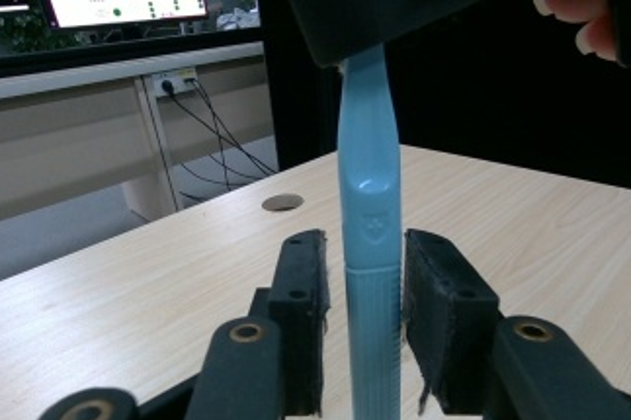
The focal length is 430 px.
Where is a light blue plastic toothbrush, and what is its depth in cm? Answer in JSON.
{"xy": [368, 137], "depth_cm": 8.1}
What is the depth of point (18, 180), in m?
1.313
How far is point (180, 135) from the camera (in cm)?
157.5
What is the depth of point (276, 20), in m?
1.251
